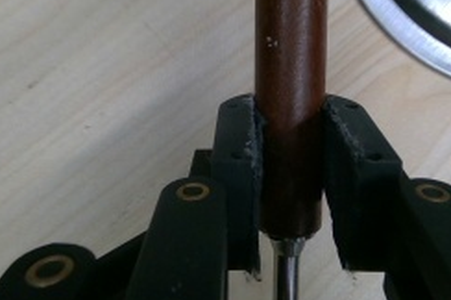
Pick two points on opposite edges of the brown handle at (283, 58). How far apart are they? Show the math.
Real size ~ 1.6 cm
Opposite edges: (255, 58), (324, 59)
Apparent size = sqrt((324 - 255)**2 + (59 - 58)**2) = 69 px
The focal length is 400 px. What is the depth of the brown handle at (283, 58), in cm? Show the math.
Distance = focal length * real size / apparent size = 400 * 1.6 / 69 = 9.3 cm
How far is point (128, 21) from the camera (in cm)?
15.5
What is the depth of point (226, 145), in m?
0.081
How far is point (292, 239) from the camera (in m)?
0.096
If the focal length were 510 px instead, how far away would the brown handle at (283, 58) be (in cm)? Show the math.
Distance = focal length * real size / apparent size = 510 * 1.6 / 69 = 11.8 cm
